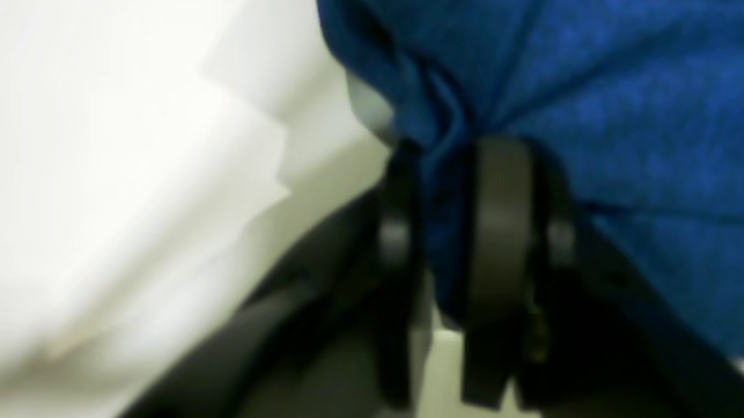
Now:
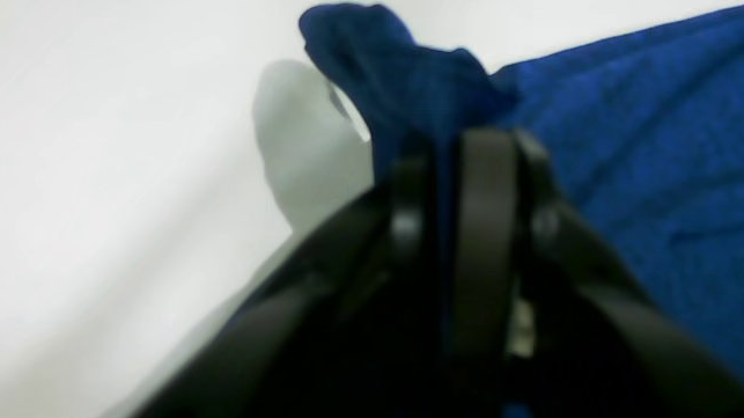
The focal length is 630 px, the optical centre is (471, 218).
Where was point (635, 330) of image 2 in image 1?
on the gripper
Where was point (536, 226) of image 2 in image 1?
on the gripper
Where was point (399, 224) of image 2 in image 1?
on the gripper
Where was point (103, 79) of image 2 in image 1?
out of view
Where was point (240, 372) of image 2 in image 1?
on the gripper
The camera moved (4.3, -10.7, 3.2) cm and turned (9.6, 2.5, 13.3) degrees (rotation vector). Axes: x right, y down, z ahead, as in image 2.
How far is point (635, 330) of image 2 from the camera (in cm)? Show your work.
Same point in image 1: it moves with the camera, so can't triangulate
Depth by eye: about 7.5 cm
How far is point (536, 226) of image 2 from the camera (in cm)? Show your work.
Same point in image 1: it moves with the camera, so can't triangulate
Depth by eye: about 9.7 cm
